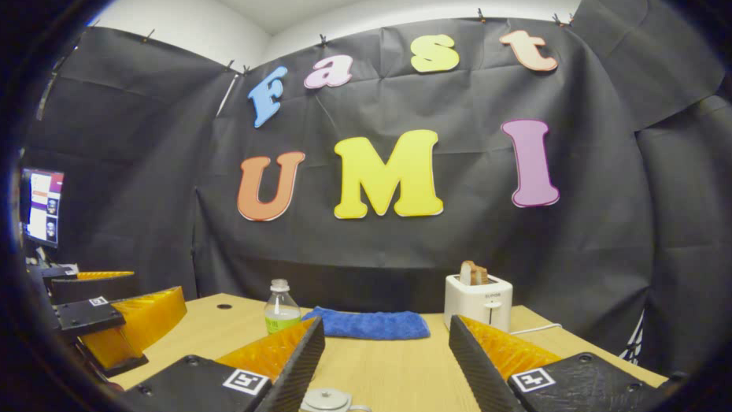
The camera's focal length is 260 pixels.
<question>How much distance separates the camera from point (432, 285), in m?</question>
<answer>0.693 m</answer>
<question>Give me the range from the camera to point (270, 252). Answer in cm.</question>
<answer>87.0 cm</answer>
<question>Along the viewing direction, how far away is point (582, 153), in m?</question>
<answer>0.545 m</answer>
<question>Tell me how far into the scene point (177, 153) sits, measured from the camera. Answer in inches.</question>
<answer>36.6 in</answer>
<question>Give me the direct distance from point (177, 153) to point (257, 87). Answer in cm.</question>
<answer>58.9 cm</answer>
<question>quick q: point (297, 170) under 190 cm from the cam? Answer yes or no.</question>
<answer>Yes</answer>
